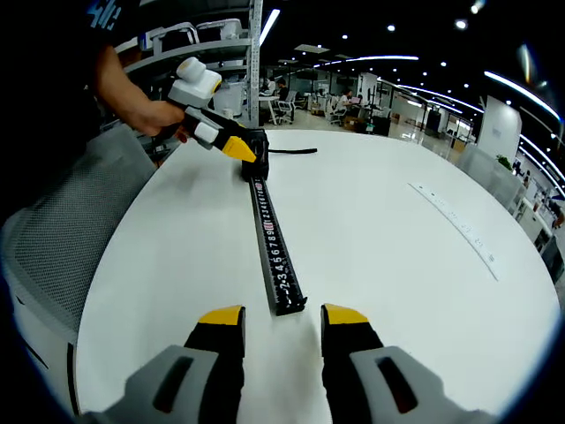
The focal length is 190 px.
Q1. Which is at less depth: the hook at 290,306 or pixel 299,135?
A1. The hook at 290,306.

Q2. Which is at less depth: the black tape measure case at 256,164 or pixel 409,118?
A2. The black tape measure case at 256,164.

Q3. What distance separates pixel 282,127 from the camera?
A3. 388.1 centimeters.

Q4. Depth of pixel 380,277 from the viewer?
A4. 17.5 centimeters.

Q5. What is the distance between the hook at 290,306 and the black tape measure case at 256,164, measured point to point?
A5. 23.5 centimeters.

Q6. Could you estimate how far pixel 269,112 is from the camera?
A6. 409.0 centimeters.

